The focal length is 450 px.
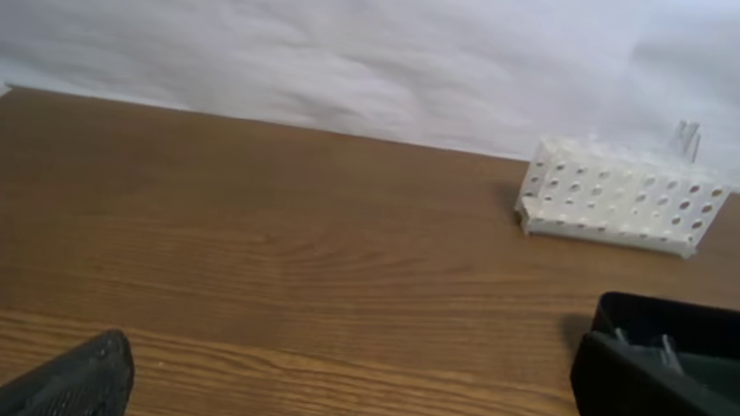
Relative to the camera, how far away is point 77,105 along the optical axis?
0.596m

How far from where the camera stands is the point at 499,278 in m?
0.415

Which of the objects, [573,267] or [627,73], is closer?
[573,267]

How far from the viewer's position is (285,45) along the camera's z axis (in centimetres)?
57.3

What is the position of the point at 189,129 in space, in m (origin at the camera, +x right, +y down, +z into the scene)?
(-0.238, -0.104, 0.582)

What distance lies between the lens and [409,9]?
21.46 inches

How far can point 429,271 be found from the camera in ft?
1.339

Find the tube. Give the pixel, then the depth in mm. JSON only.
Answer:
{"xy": [683, 138], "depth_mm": 621}

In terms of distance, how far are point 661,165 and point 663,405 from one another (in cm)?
46.6

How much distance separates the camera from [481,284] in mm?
406

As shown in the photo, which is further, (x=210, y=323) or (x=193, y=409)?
(x=210, y=323)

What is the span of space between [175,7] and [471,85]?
393 millimetres

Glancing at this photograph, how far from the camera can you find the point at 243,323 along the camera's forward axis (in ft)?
1.074

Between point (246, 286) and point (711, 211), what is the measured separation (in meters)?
0.451

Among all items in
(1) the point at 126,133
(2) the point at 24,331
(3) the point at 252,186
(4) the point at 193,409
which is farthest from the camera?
(1) the point at 126,133

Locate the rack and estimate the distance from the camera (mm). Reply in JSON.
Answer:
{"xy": [623, 194], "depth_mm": 461}

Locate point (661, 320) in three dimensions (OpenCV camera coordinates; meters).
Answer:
(0.219, 0.084, 0.351)

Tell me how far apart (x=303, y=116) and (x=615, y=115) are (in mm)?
418

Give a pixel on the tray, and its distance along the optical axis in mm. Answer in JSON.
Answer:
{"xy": [694, 316], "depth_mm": 349}

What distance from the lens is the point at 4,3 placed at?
1.833 feet
